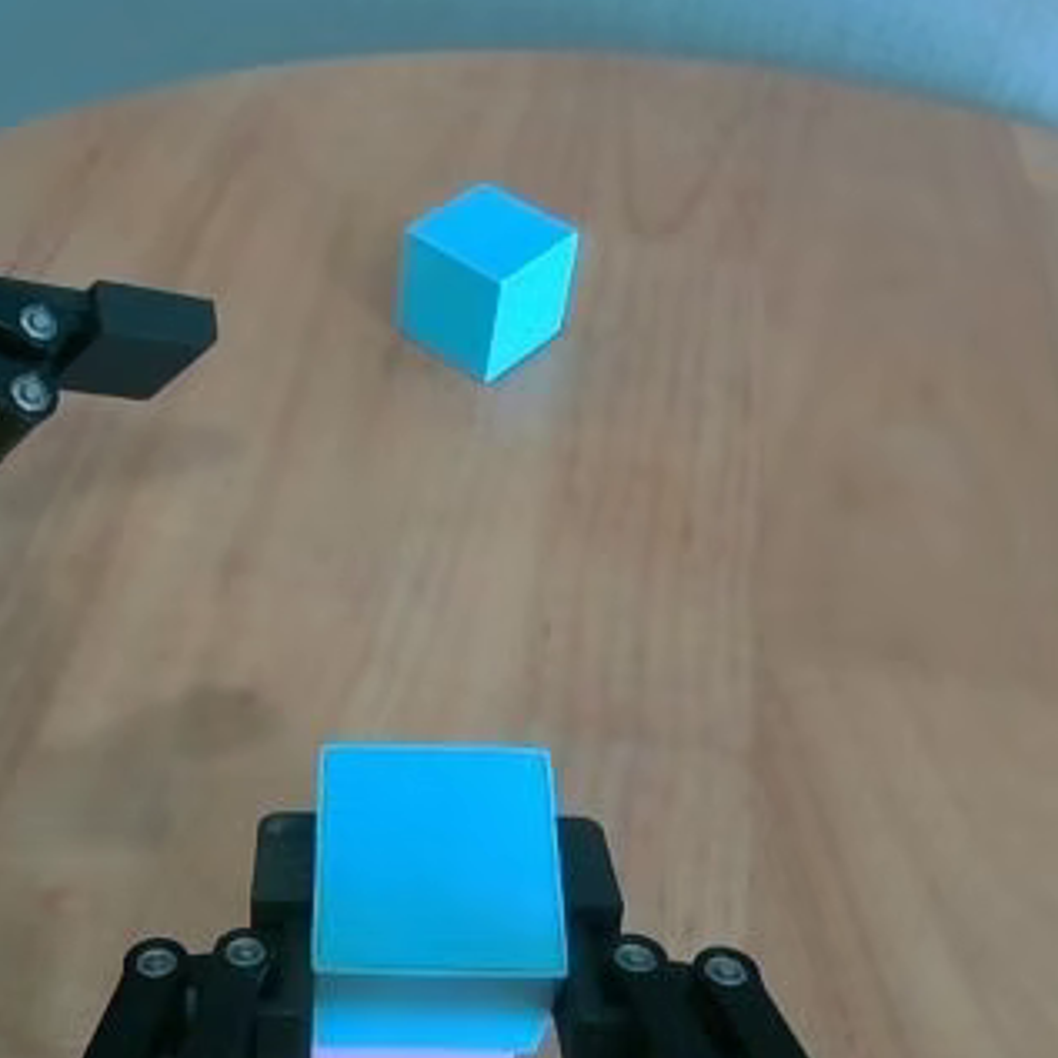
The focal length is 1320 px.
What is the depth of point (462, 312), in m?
0.313
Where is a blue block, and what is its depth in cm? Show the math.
Location: (488, 258)
Endpoints: (445, 356), (525, 205)
Size in pixels = √((525 − 445)² + (356 − 205)²) = 171 px
Physical size ≈ 4.1 cm
Distance = focal length × physical size ÷ size in pixels = 1320 × 4.1 ÷ 171 = 31.6 cm
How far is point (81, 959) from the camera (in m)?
0.216
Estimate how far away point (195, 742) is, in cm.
24.6
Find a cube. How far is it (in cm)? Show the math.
Location: (438, 949)
Endpoints: (315, 924), (562, 924)
Size in pixels = 562 − 315 = 247 px
Physical size ≈ 2.9 cm
Distance = focal length × physical size ÷ size in pixels = 1320 × 2.9 ÷ 247 = 15.5 cm
